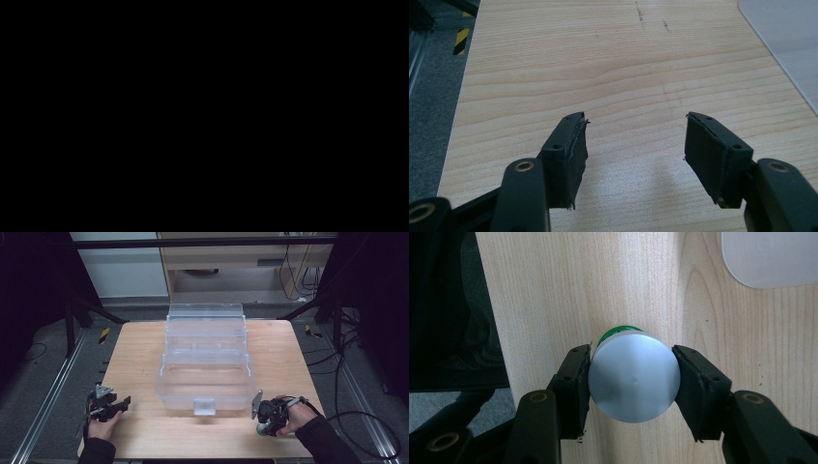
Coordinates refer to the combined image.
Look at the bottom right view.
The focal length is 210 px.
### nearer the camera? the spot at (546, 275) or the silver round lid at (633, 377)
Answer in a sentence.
Comparing the spot at (546, 275) and the silver round lid at (633, 377), the smaller distance from the camera belongs to the silver round lid at (633, 377).

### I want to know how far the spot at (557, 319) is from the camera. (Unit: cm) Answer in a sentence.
Seen from the camera, the spot at (557, 319) lies at a depth of 13.8 centimetres.

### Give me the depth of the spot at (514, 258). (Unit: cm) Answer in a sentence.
Relative to the camera, the spot at (514, 258) sits at a depth of 13.1 centimetres.

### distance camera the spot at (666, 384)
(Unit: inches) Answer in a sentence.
The spot at (666, 384) appears at a camera distance of 3.4 inches.

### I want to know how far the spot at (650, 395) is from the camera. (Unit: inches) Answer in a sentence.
From the viewpoint of this photo, the spot at (650, 395) is 3.4 inches away.

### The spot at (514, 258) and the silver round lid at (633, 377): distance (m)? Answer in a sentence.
From the spot at (514, 258) to the silver round lid at (633, 377) it is 0.108 metres.

